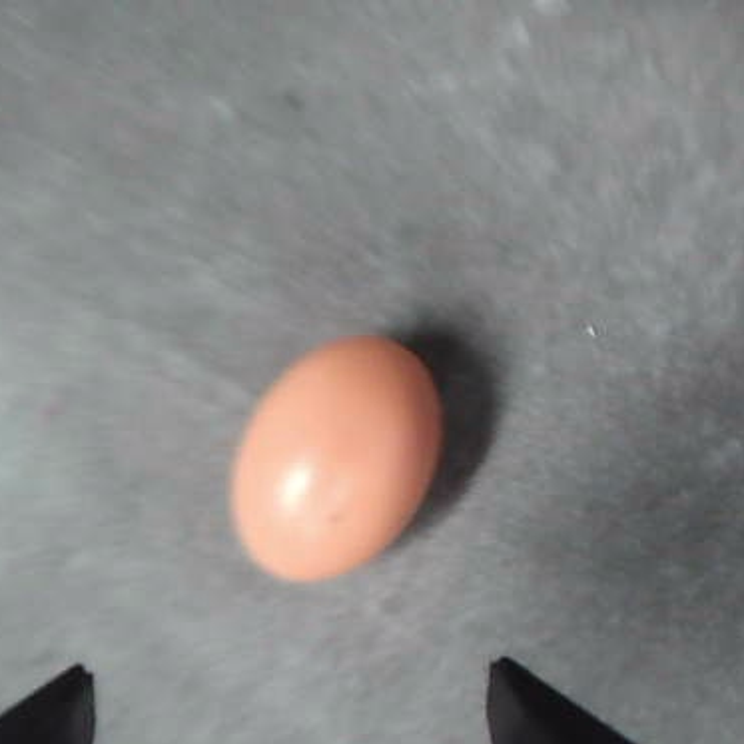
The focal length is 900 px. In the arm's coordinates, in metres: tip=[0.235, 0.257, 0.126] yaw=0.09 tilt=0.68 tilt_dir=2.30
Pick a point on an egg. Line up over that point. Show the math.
Egg: pixel (338, 455)
Spot straight below the gripper: (471, 664)
Error right in the image ≈ -0.018 m
Error up in the image ≈ 0.044 m
Image right, in the arm's axes = (cos(yaw), sin(yaw)) = (cos(0.09), sin(0.09)) = (0.996, 0.090)
Image up, in the arm's axes = (-sin(yaw), cos(yaw)) = (-0.090, 0.996)
Move = error right × image right + error up × image up = -0.018 × (0.996, 0.090) + 0.044 × (-0.090, 0.996) = (-0.022, 0.042) m
Goal = tip + move = (0.235, 0.257) + (-0.022, 0.042) = (0.213, 0.299) m
Length of the move = √((-0.022)² + 0.042²) = 0.047 m
Already lined up (within 0.02 m)? 0.047 ≥ 0.02, so no
